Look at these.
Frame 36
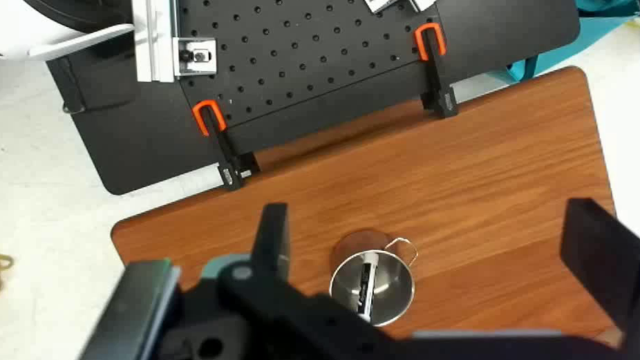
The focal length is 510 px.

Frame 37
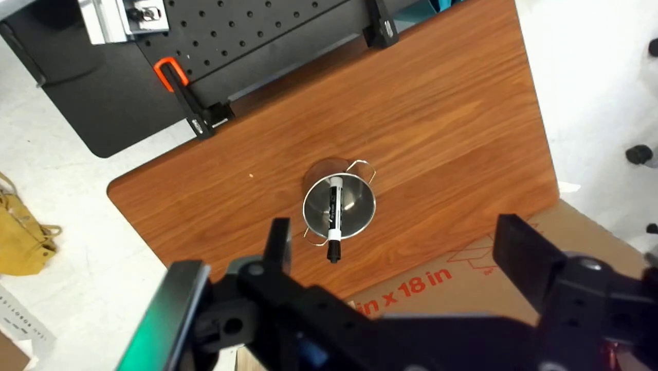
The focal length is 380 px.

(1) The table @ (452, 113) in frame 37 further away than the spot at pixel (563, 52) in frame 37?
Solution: no
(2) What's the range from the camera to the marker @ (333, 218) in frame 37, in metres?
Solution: 0.502 meters
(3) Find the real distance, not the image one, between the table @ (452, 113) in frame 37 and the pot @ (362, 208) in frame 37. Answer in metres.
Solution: 0.182 meters
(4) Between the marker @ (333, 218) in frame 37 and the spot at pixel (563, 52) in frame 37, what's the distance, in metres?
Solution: 1.344 meters
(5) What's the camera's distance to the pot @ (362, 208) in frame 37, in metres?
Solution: 0.523 meters
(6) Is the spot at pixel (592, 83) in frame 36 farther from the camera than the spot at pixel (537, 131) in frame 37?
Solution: yes
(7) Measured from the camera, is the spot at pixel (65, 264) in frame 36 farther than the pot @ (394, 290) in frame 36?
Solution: yes
